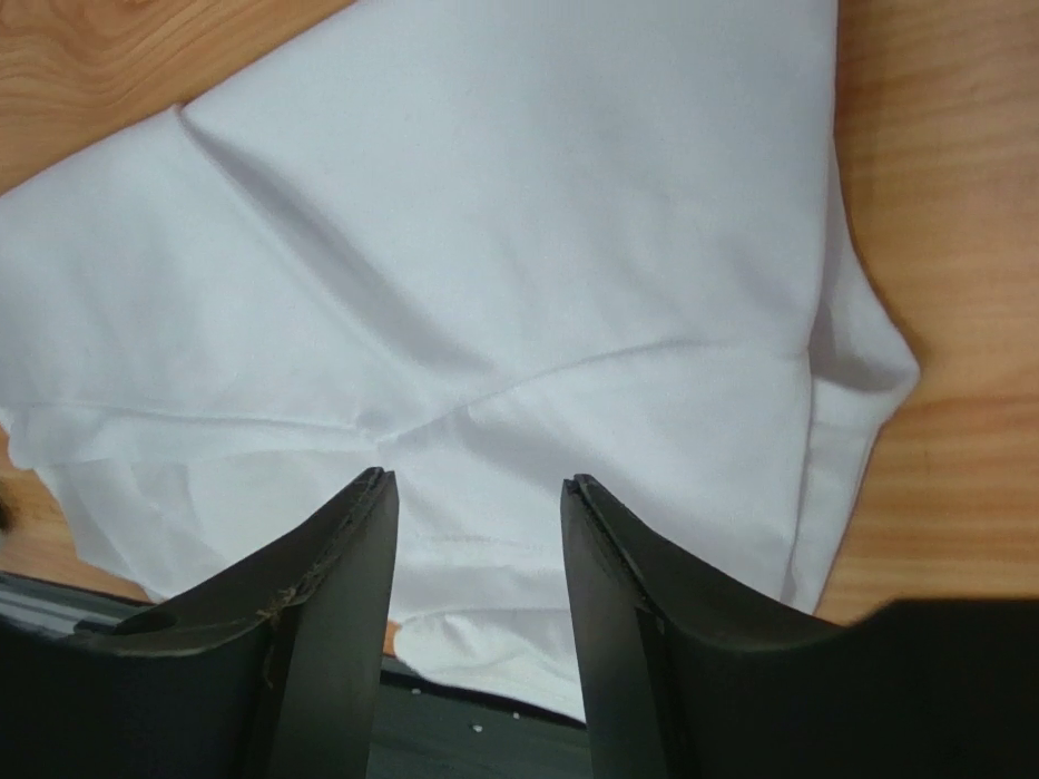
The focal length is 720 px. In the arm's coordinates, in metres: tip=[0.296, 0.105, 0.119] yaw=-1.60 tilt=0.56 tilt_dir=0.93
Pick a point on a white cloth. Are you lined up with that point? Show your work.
White cloth: at (464, 263)
Where the gripper would land: (638, 278)
Offset right in the image: about -0.065 m
Offset up in the image: about -0.006 m (measured parallel to the ground, though from here the point appears above the landing spot)
Image right, in the arm's axes = (cos(yaw), sin(yaw)) = (cos(-1.60), sin(-1.60)) = (-0.029, -1.000)
Image up, in the arm's axes = (-sin(yaw), cos(yaw)) = (1.000, -0.029)
Move = offset right * image right + offset up * image up = -0.065 * (-0.029, -1.000) + (-0.006) * (1.000, -0.029) = (-0.004, 0.065) m
New position = tip + move = (0.296, 0.105) + (-0.004, 0.065) = (0.292, 0.170) m
Length of the move = sqrt((-0.004)^2 + 0.065^2) = 0.065 m
Lined up (within 0.02 m)? 0.065 >= 0.02, so no
